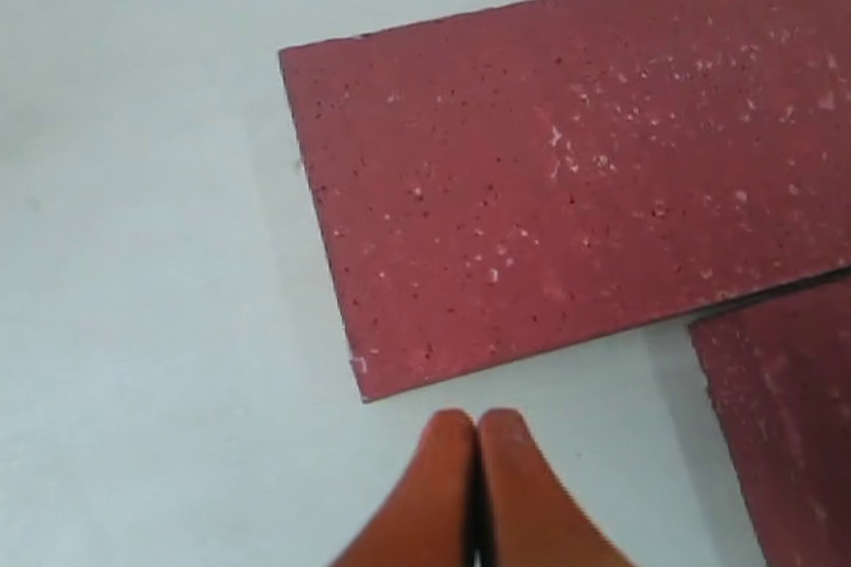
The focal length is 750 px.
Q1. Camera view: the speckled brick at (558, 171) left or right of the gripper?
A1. Right

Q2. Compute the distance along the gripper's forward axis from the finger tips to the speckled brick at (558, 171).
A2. 14 centimetres

